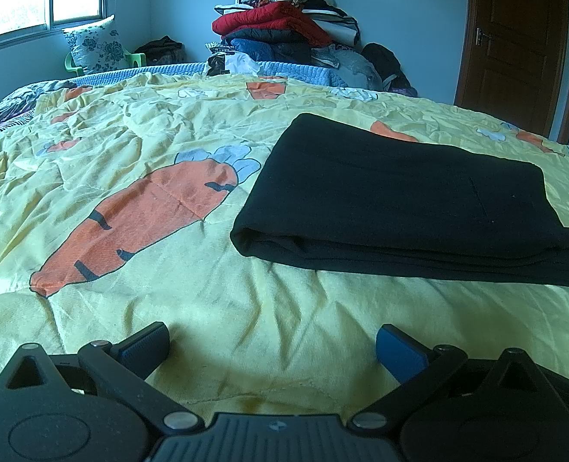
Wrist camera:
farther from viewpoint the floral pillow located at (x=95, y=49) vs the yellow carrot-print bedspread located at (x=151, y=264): floral pillow
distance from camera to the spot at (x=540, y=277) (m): 0.172
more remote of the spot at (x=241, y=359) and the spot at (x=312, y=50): spot at (x=312, y=50)
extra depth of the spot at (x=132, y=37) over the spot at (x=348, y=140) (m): 1.877
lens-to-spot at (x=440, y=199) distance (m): 0.205
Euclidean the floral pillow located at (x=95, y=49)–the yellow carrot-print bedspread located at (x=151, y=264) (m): 2.223
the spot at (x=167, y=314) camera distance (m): 0.148
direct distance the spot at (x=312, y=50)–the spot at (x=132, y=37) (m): 1.588
